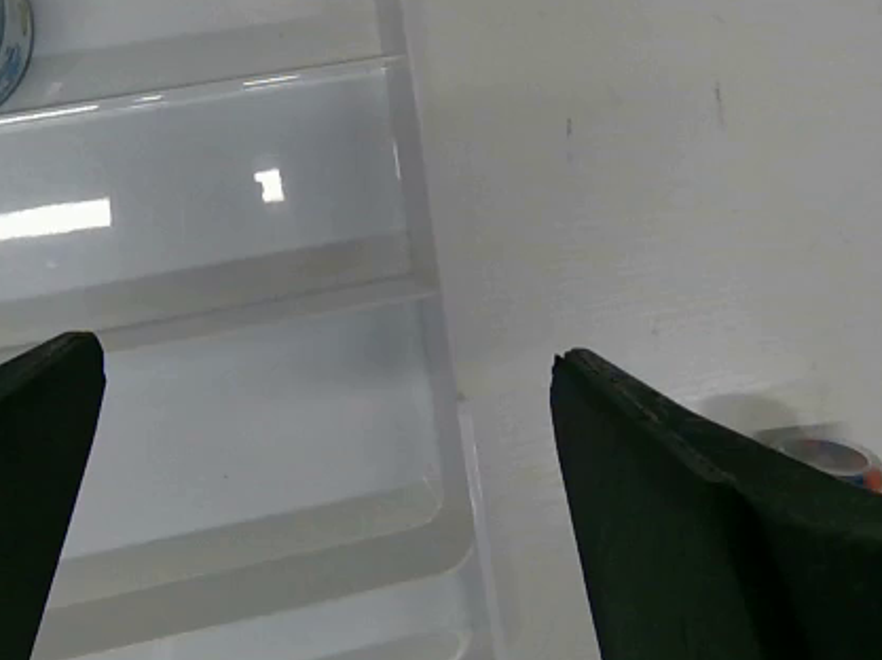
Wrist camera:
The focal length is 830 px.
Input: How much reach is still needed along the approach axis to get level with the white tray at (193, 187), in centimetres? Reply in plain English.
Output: Around 12.8 cm to go.
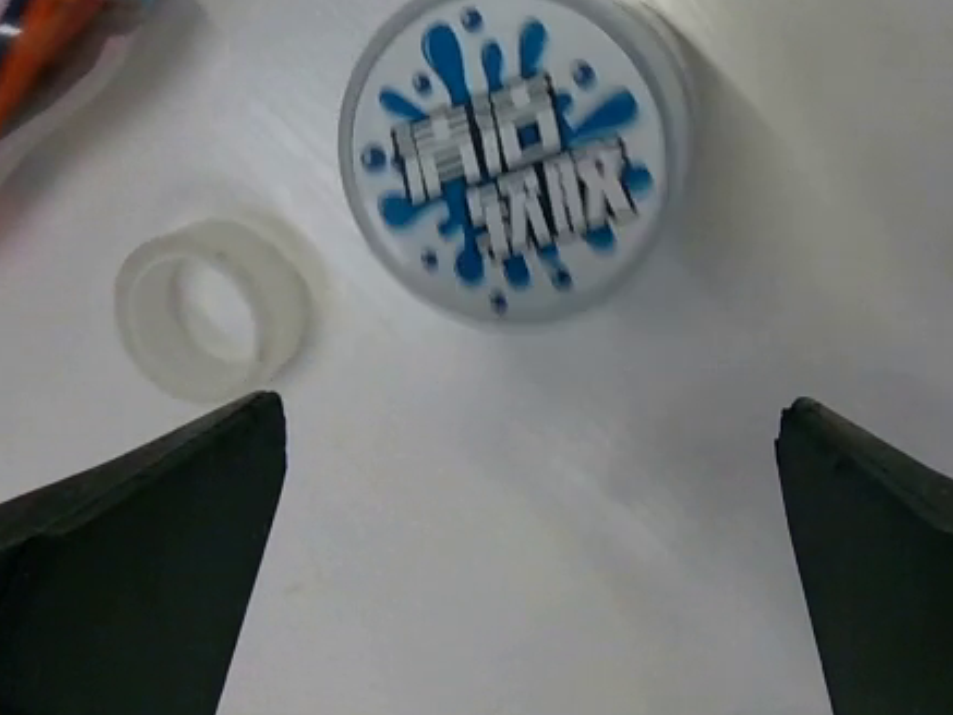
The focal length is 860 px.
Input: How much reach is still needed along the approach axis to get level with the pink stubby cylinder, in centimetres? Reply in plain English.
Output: Around 9.1 cm to go.
